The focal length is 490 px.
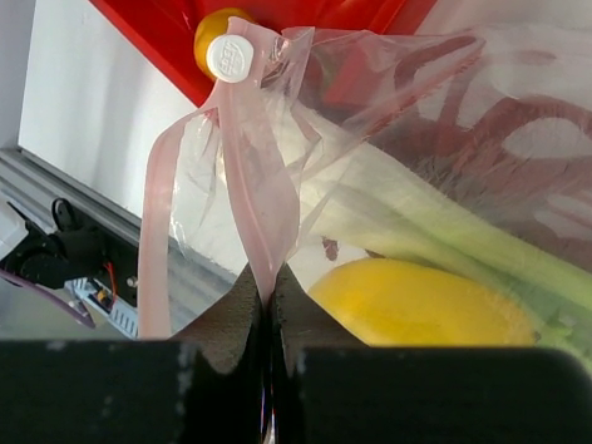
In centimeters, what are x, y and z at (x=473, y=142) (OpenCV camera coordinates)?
(12.3, -5.7, 35.3)

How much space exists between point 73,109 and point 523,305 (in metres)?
0.62

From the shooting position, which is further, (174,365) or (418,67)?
(418,67)

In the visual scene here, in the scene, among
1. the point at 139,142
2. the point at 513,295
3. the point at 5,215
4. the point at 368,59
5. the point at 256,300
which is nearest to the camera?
the point at 256,300

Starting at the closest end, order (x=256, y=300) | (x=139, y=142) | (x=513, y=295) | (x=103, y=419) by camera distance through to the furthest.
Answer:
(x=103, y=419) → (x=256, y=300) → (x=513, y=295) → (x=139, y=142)

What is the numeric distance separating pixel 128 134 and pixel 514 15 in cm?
45.0

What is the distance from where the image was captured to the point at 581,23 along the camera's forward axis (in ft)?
1.12

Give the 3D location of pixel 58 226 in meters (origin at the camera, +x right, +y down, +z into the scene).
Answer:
(-0.337, 0.004, 0.672)

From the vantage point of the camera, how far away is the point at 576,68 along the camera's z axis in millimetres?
336

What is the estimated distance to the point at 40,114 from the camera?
719 mm

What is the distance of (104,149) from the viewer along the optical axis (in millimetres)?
640

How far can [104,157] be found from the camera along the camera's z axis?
2.104ft

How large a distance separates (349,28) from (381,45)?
94mm

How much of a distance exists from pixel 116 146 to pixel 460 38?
1.451 feet

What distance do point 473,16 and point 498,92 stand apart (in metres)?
0.07

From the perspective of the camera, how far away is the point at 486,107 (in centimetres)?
35.4

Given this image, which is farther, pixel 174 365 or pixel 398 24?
pixel 398 24

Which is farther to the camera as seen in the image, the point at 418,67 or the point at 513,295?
the point at 418,67

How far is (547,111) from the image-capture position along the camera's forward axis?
33.9 cm

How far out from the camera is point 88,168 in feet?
2.18

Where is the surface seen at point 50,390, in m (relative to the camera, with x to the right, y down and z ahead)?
(-0.017, 0.012, 0.034)

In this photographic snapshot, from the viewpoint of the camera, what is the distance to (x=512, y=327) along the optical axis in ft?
0.89

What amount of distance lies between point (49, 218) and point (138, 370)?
777 mm
